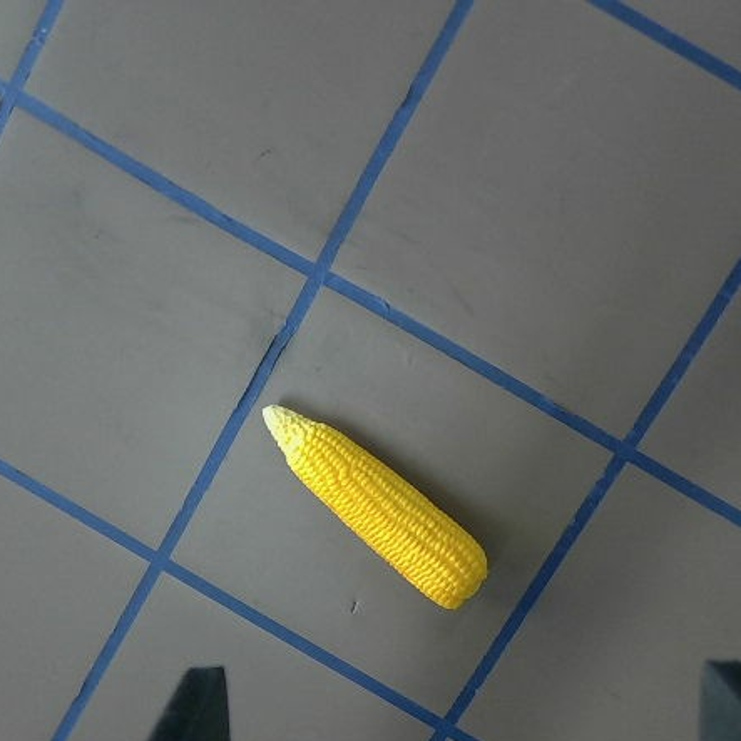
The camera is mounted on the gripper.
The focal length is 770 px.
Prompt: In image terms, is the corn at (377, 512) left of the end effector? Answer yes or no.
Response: yes

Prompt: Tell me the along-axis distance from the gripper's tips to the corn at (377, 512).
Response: 33.3 cm

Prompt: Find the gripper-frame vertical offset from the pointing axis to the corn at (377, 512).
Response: 4.8 cm down

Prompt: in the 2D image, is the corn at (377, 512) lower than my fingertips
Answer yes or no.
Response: no

